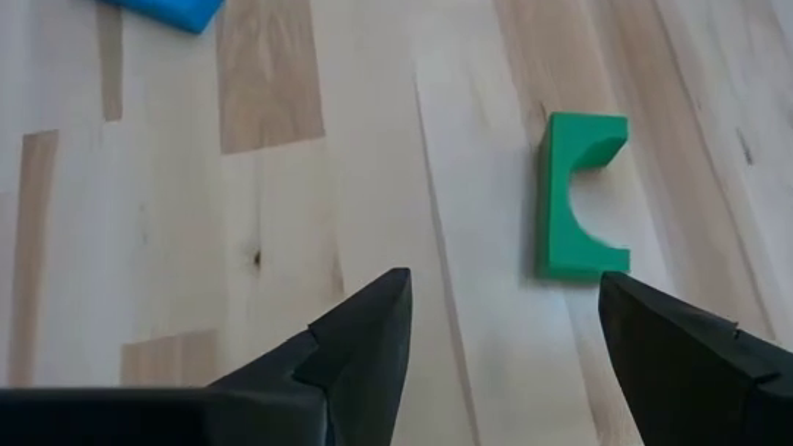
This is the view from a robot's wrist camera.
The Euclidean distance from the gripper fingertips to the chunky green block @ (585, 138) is 9cm.
